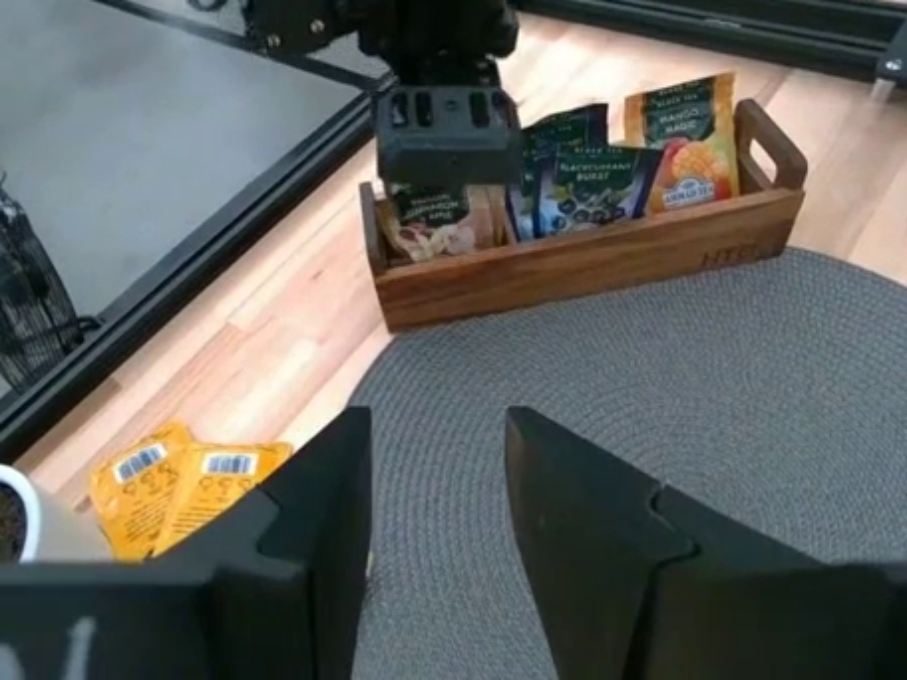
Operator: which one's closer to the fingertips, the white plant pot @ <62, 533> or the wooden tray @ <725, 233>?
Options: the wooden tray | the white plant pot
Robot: the white plant pot
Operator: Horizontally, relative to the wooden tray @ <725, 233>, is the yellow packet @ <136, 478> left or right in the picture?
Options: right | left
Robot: left
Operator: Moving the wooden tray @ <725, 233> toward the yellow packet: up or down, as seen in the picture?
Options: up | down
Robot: down
